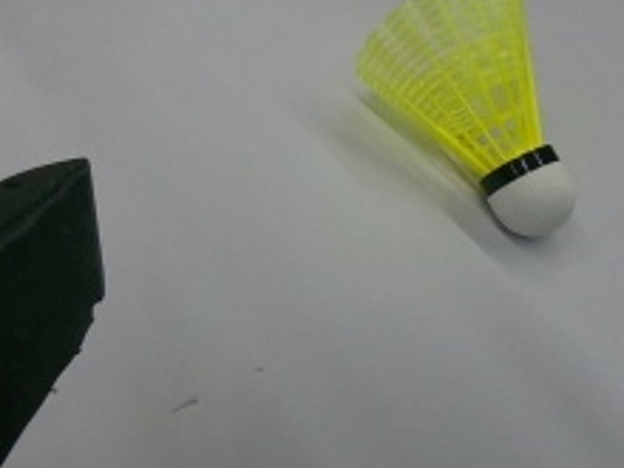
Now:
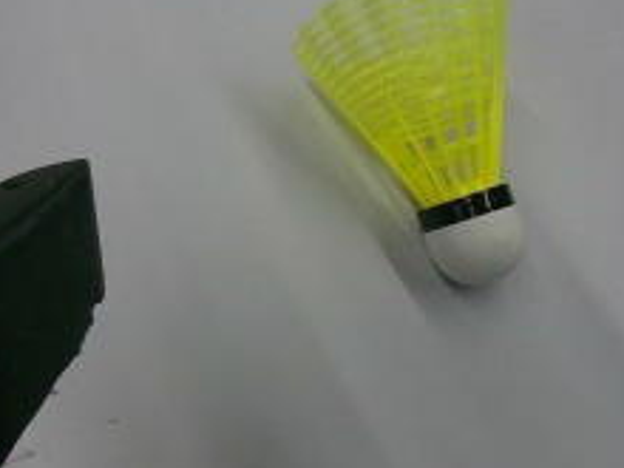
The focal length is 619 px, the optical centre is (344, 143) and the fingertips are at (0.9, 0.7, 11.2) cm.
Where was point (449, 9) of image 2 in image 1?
[489, 7]
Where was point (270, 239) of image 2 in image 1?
[358, 218]
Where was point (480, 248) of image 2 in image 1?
[541, 195]
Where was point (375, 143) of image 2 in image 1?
[437, 127]
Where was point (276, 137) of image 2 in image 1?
[345, 141]
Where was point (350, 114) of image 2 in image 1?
[412, 107]
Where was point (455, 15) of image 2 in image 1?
[494, 11]
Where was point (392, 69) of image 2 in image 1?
[451, 57]
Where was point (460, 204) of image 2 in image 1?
[515, 164]
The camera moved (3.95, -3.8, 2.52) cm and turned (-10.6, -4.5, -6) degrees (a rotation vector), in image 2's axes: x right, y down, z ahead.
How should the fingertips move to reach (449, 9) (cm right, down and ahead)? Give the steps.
Match in image 1: (489, 7)
Lens distortion: small
Corrected for the turn = (489, 7) rotated by (10.6, 4.5, 6) degrees = (573, -104)
Disparity in x = 573 - 449 = 124 px
Pixels from centre = 573 - 344 = 229 px
Depth = (focal length * move right - pixels from centre * move ahead) / disparity = (619 * 3.95 - 229 * 2.52) / 124 = (2445.05 - 577.08) / 124 = 1867.97 / 124 = 15.1 cm
Right of the camera = (x - centre x) * depth / focal length = (449 - 344) * 15.1 / 619 = 2.6 cm
Down from the camera = (y - centre y) * depth / focal length = (9 - 143) * 15.1 / 619 = -3.3 cm
From the fingertips = (right, down, depth) - fingertips = (2.6, -3.3, 15.1) - (0.9, 0.7, 11.2) = (1.7, -4.0, 3.9) cm
Between the fingers? no
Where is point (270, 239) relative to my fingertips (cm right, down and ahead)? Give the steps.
Match in image 1: (358, 218)
Lens distortion: small
Corrected for the turn = (358, 218) rotated by (10.6, 4.5, 6) degrees = (405, 107)
Disparity in x = 405 - 270 = 135 px
Pixels from centre = 405 - 344 = 61 px
Depth = (focal length * move right - pixels from centre * move ahead) / disparity = (619 * 3.95 - 61 * 2.52) / 135 = (2445.05 - 153.72) / 135 = 2291.33 / 135 = 17.0 cm
Right of the camera = (x - centre x) * depth / focal length = (270 - 344) * 17.0 / 619 = -2.0 cm
Down from the camera = (y - centre y) * depth / focal length = (239 - 143) * 17.0 / 619 = 2.6 cm
From the fingertips = (right, down, depth) - fingertips = (-2.0, 2.6, 17.0) - (0.9, 0.7, 11.2) = (-2.9, 1.9, 5.8) cm
Between the fingers? no
